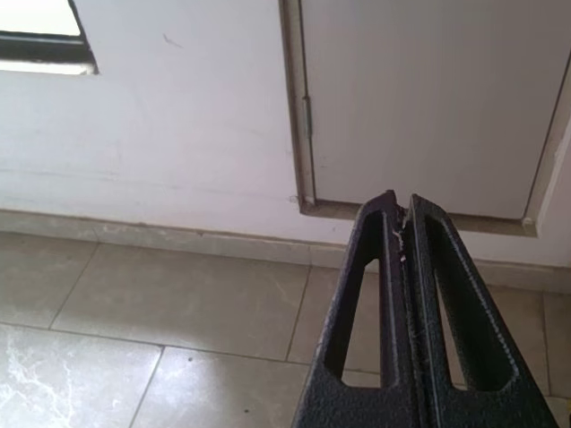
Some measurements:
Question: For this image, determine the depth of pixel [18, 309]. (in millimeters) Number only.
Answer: 1485

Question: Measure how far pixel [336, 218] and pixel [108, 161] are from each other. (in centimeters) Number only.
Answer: 54.5

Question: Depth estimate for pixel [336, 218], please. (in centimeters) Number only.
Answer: 137.4

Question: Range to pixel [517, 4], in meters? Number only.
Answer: 0.960

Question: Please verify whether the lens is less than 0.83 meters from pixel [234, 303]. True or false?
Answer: False.

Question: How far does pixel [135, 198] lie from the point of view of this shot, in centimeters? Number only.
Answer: 147.4

